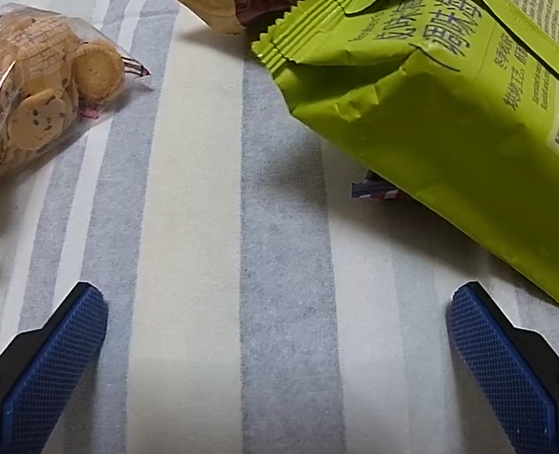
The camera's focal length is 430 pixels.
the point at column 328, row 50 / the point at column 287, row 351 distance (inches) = 3.0
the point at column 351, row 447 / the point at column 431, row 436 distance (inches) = 0.8
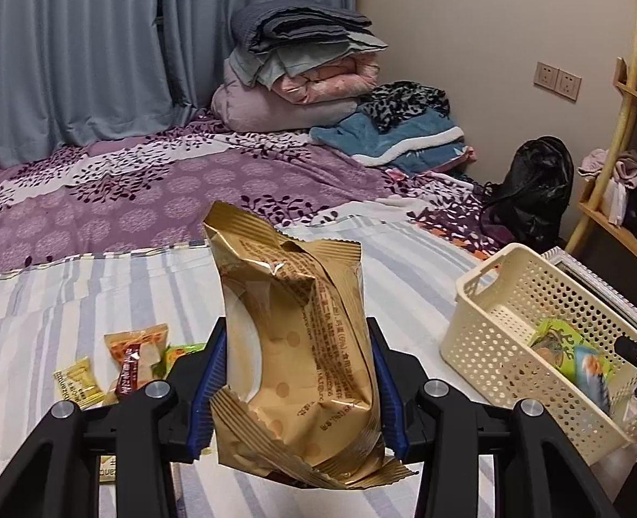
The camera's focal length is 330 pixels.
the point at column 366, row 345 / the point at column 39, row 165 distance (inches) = 54.1
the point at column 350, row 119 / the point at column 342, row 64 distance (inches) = 9.2
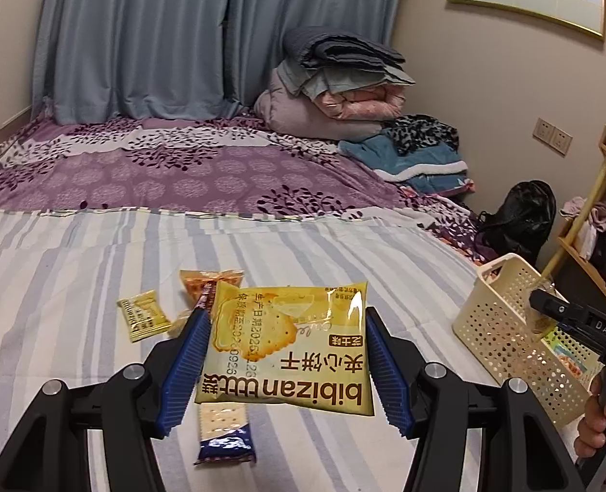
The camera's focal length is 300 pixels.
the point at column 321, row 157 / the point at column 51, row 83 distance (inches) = 50.6
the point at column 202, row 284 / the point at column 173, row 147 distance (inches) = 31.4
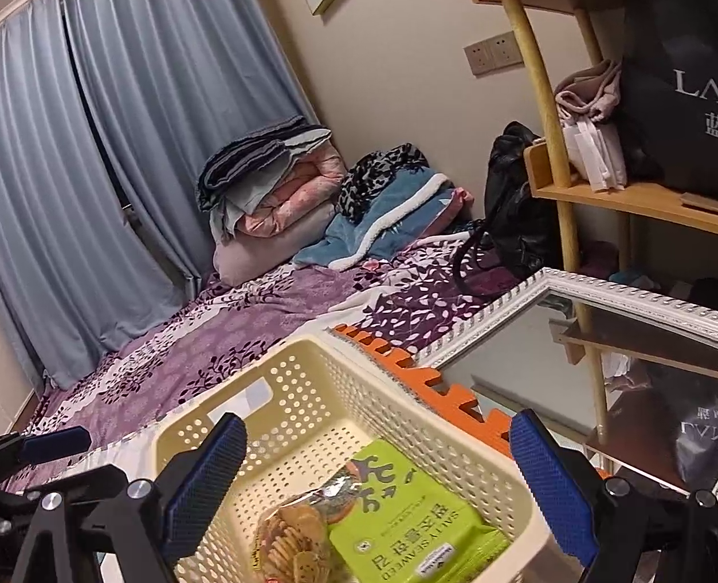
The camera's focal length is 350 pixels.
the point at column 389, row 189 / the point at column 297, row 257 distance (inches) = 15.7
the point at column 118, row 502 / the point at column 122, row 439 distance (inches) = 33.8
